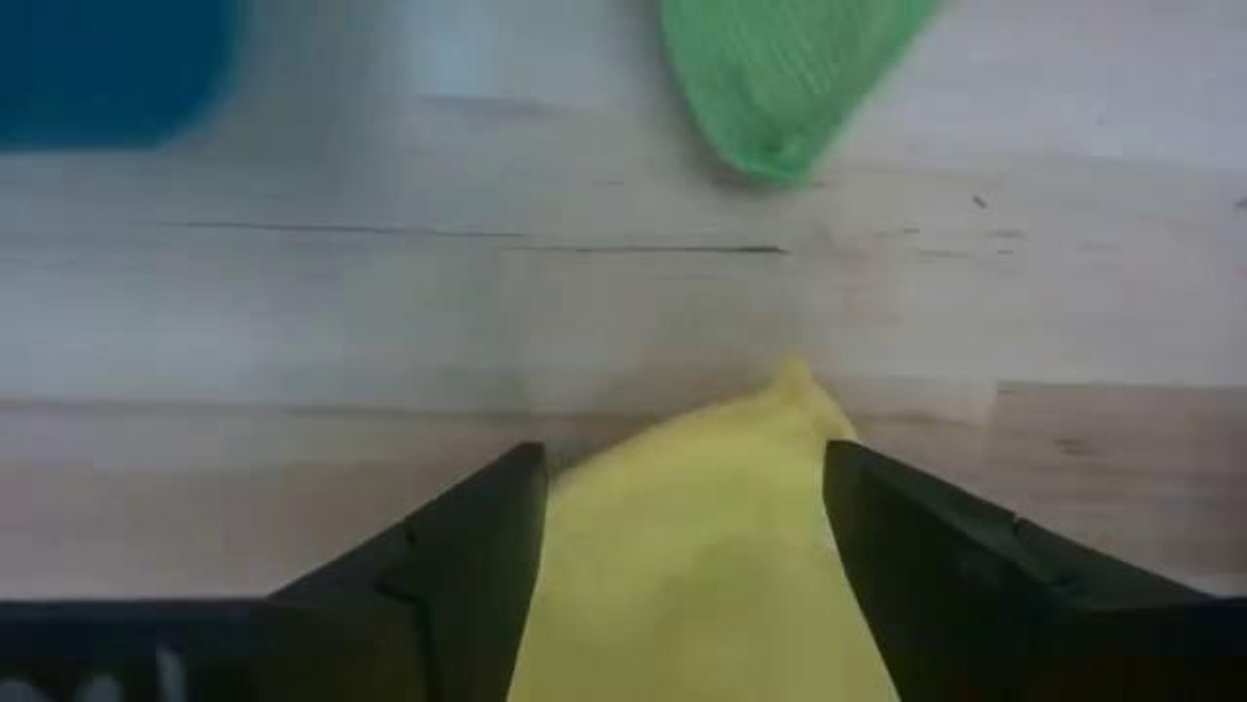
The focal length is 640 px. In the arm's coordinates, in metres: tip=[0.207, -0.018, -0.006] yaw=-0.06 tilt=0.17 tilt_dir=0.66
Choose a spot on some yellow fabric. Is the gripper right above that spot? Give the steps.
Yellow fabric: pixel (694, 605)
Going straight down, the gripper lands at: (685, 457)
Error right in the image ≈ 0.003 m
Error up in the image ≈ -0.029 m
Image right, in the arm's axes = (cos(yaw), sin(yaw)) = (cos(-0.06), sin(-0.06)) = (0.998, -0.060)
Image up, in the arm's axes = (-sin(yaw), cos(yaw)) = (0.060, 0.998)
Move = error right × image right + error up × image up = 0.003 × (0.998, -0.060) + (-0.029) × (0.060, 0.998) = (0.001, -0.029) m
Goal = tip + move = (0.207, -0.018) + (0.001, -0.029) = (0.208, -0.047) m
Distance to move = √(0.001² + (-0.029)²) = 0.029 m
Lined up (within 0.02 m)? 0.029 ≥ 0.02, so no
